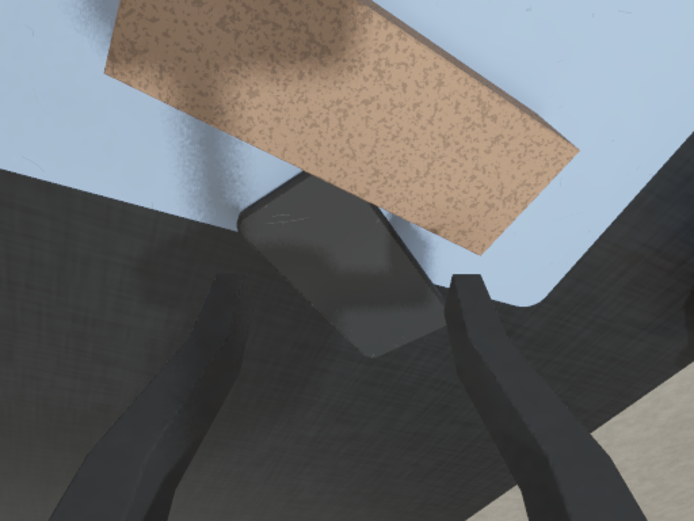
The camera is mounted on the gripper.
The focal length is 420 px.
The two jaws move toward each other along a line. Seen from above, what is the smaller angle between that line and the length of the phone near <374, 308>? ~57 deg
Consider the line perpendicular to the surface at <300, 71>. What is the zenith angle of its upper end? ~0 deg
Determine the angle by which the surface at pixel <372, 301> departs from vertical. ~90 deg
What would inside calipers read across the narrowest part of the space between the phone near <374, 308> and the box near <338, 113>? ~0.2 in
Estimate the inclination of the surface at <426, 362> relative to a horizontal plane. ~0 deg
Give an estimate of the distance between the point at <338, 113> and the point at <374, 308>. ~5.7 in
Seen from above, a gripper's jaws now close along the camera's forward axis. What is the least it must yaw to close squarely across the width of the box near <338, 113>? ~30 deg
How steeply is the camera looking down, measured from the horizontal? ~51 deg
